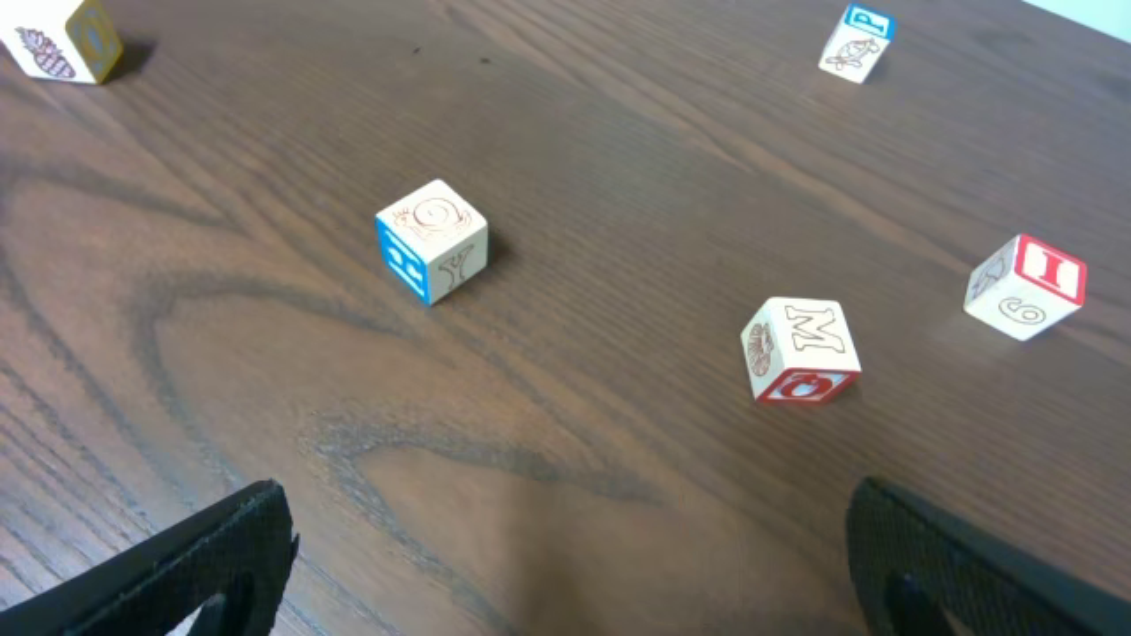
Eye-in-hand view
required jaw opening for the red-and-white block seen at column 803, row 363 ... 39 mm.
